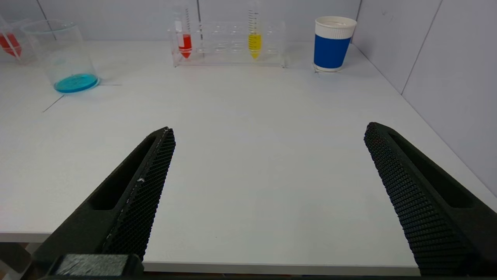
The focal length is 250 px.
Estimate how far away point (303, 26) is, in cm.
64.9
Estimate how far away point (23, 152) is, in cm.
32.3
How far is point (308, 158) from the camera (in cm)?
31.6
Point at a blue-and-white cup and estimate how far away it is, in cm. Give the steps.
Pixel: (335, 27)
Opposite edges: (334, 71), (336, 16)
Size in the image = sqrt((336 - 334)**2 + (71 - 16)**2) = 55 px
Actual size ~ 10.9 cm
Distance = focal length * actual size / size in the image = 250 * 10.9 / 55 = 49.5 cm
